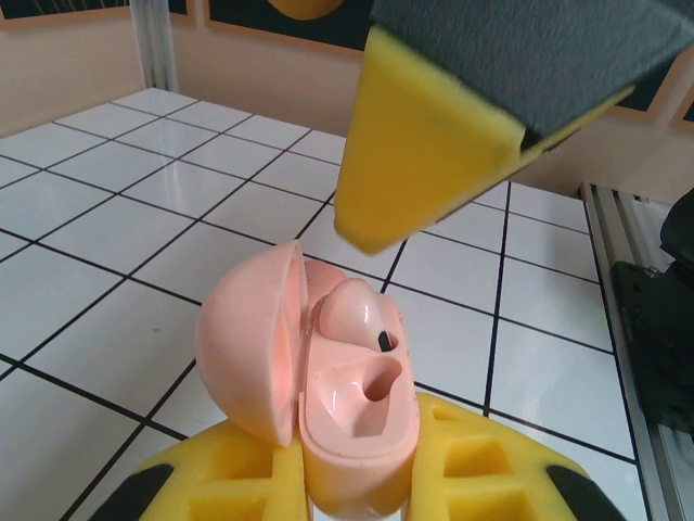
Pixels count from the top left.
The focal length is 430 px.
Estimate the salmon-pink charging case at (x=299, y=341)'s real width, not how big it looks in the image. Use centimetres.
4.3 cm

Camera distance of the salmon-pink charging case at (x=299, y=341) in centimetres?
8.1 cm

